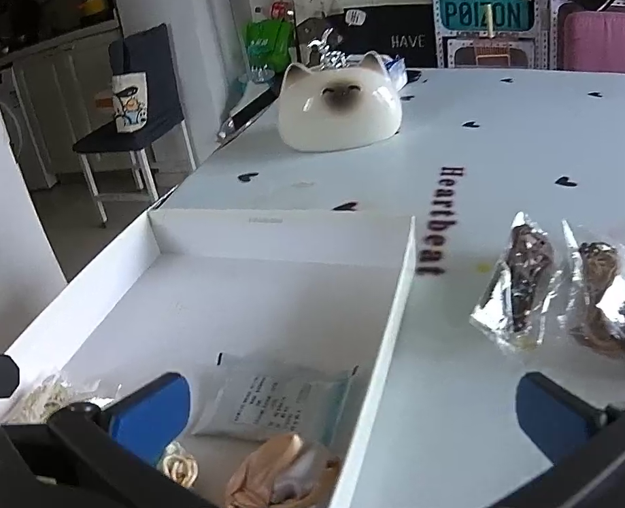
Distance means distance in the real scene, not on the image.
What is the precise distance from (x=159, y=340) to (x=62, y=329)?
0.088 meters

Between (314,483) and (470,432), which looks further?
(470,432)

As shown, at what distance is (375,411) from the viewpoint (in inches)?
11.89

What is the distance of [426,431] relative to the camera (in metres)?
0.294

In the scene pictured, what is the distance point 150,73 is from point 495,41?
4.591 feet

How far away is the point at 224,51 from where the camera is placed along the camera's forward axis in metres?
2.277

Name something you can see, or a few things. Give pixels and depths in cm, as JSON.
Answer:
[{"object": "shallow white box", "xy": [401, 283], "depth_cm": 35.0}]

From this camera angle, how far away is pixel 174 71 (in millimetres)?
2138

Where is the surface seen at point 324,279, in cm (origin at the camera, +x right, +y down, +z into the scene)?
(1.0, 2.2, 44.0)

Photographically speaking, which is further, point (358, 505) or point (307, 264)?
point (307, 264)

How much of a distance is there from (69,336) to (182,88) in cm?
206.6

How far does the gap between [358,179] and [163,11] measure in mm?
1916

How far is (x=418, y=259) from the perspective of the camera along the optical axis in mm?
449

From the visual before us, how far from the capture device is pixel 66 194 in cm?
276.1

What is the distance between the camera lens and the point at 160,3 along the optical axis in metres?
2.031

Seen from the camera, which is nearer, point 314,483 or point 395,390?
point 314,483

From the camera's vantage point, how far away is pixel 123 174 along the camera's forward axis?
270.9 centimetres

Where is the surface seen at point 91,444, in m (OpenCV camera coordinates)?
(-0.037, 0.031, 0.074)
